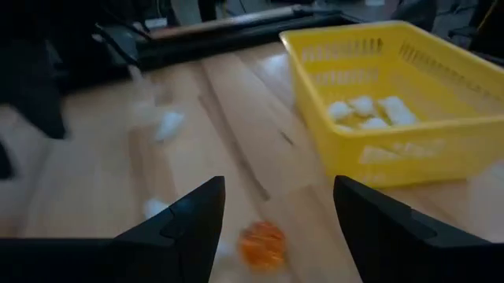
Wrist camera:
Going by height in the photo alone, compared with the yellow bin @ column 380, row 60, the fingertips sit lower.
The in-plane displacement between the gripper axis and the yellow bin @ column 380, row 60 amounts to 10.7 centimeters to the right and 4.4 centimeters up.
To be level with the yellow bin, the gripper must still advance 15.4 centimeters.
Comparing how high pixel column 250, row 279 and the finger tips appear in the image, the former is lower.
